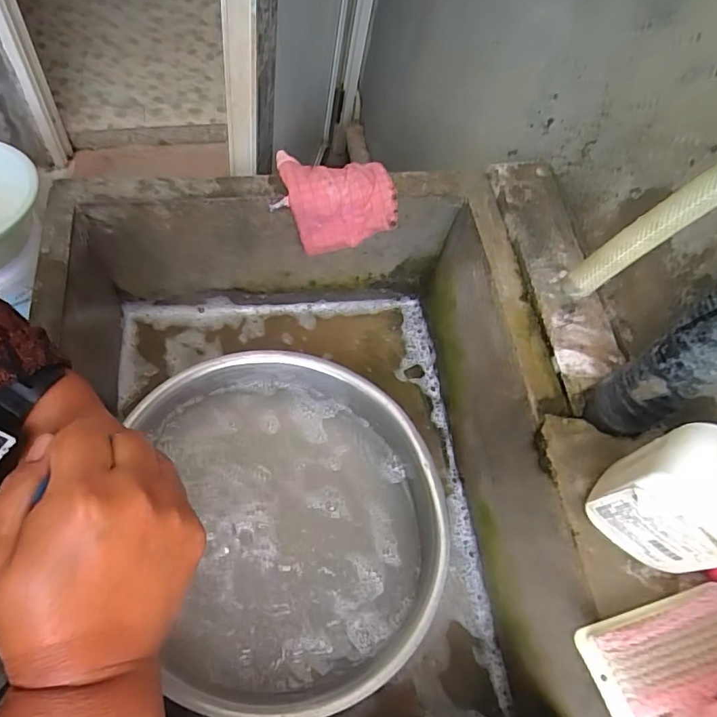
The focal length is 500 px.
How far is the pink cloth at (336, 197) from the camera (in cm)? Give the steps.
Opposite edges: (282, 202), (397, 202)
Physical size ≈ 14.0 cm
Apparent size = 397 - 282 = 115 px
Depth = focal length * physical size / apparent size = 500 * 14.0 / 115 = 60.9 cm
